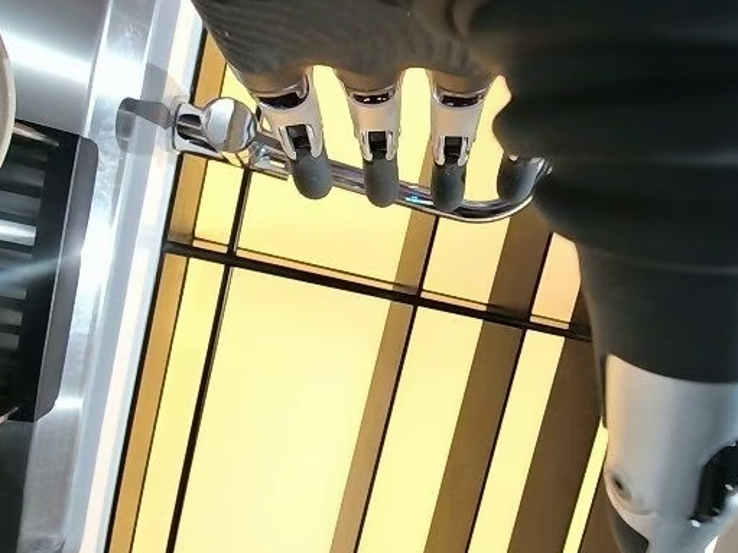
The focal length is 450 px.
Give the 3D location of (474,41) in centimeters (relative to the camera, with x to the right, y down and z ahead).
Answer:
(1.4, -3.0, 5.9)

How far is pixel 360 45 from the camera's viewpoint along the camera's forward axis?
0.271 feet

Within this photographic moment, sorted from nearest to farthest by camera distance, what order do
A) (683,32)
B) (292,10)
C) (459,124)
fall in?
1. (683,32)
2. (292,10)
3. (459,124)

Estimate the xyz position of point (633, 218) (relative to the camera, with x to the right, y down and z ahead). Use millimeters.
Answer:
(32, -7, 53)

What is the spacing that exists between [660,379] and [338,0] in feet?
0.238

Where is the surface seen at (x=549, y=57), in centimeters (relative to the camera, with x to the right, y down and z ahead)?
(2.1, -2.5, 5.3)

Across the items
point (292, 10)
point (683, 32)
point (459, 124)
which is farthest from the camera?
point (459, 124)

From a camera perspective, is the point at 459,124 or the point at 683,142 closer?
the point at 683,142

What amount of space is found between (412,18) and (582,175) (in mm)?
36

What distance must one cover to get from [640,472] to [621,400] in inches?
0.50

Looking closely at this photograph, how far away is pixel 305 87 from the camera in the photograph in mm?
130

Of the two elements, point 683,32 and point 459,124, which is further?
point 459,124

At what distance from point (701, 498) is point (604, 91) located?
2.44 inches

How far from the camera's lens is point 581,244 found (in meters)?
0.062

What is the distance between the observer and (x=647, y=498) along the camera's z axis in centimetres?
6.8

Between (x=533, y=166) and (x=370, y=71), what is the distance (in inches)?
3.39

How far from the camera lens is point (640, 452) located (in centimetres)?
6.6

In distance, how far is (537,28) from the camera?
0.052m

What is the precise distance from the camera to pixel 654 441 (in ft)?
0.209

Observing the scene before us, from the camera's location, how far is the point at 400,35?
0.250 ft

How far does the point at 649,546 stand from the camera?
7.4 centimetres

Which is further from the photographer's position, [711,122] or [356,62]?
[356,62]
